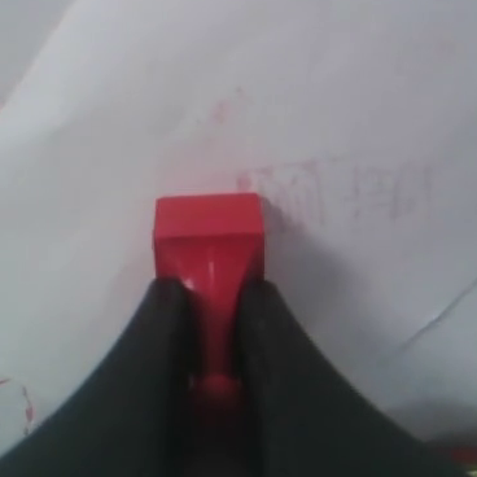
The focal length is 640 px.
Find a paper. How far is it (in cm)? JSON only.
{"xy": [381, 65], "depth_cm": 10.5}
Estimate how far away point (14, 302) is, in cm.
12.6
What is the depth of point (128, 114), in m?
0.109
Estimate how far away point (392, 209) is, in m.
0.117
